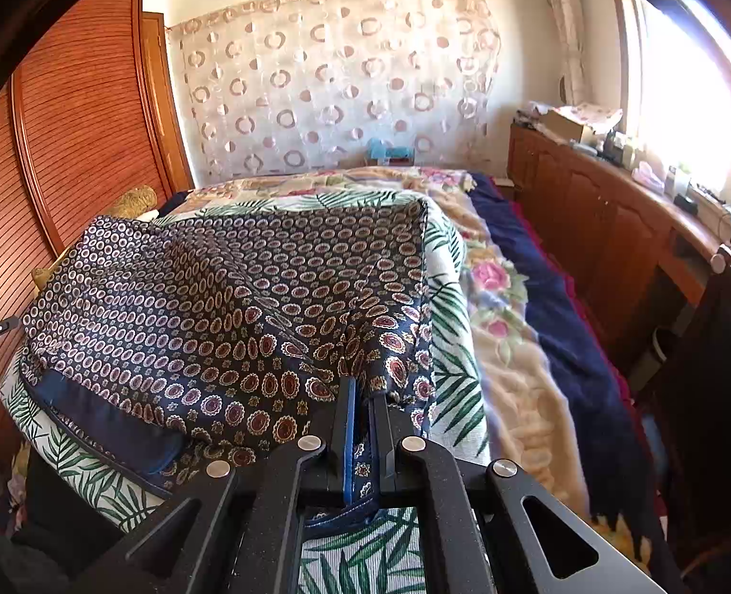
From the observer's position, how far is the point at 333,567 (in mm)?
113

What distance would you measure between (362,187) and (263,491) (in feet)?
4.329

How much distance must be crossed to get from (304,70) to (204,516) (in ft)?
7.488

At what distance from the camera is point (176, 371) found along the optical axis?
20.6 centimetres

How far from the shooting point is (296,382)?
7.06 inches

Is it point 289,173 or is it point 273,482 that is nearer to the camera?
point 273,482

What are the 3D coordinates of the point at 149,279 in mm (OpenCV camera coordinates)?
(-276, -26, 314)

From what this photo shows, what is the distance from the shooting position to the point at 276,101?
1.753 meters

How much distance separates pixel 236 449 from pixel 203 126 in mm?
2531

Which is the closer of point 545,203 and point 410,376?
point 410,376

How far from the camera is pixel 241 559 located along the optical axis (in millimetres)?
37

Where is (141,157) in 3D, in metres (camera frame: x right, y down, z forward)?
(-1.002, -0.650, 0.962)

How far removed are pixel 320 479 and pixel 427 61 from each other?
2.236 m

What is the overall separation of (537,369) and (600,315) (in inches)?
36.79

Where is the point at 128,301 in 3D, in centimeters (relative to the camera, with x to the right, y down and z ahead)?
(-29.2, 0.0, 28.6)

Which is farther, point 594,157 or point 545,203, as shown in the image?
point 545,203

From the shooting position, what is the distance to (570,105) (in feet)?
4.301

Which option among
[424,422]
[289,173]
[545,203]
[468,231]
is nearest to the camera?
[424,422]

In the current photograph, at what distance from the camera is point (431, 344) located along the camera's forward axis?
22.9 cm

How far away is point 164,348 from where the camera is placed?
225mm

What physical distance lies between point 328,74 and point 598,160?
1728 millimetres

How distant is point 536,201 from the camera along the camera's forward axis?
1.591 metres

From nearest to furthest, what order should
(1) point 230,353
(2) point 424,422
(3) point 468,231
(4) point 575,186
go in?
1. (2) point 424,422
2. (1) point 230,353
3. (3) point 468,231
4. (4) point 575,186
